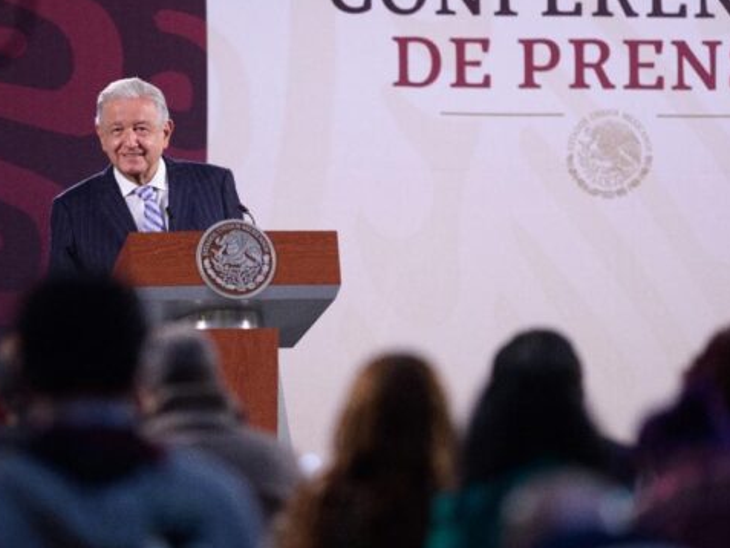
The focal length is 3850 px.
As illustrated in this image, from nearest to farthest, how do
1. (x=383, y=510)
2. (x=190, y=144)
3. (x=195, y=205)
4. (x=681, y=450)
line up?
(x=681, y=450), (x=383, y=510), (x=195, y=205), (x=190, y=144)

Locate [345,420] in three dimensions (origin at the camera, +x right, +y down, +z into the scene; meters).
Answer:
(-0.03, 0.23, 6.06)

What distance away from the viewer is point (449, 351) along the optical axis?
14816 mm

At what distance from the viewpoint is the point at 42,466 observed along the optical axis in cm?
430

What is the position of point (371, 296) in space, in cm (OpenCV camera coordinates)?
(2, 9, 1476)

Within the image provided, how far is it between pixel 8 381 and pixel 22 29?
8230 mm

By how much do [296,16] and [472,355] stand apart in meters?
1.48

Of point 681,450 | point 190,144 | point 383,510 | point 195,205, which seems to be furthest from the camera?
point 190,144

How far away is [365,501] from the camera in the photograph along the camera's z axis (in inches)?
234

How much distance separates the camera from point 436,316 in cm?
1480

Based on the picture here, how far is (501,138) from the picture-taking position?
15.1 meters

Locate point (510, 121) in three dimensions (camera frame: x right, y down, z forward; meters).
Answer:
(0.57, -0.60, 15.07)

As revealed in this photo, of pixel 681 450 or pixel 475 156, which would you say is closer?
pixel 681 450

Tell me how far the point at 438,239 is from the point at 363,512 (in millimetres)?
8970

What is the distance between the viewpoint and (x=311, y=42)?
1486cm

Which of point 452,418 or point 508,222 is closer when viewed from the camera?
point 452,418

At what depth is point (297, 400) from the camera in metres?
14.6

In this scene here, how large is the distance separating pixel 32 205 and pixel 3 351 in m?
8.01

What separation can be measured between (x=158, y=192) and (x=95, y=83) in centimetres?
300

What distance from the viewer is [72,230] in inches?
450

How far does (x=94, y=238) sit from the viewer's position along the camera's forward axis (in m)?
11.4

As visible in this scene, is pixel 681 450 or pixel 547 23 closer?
pixel 681 450

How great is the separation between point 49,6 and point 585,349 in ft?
8.06
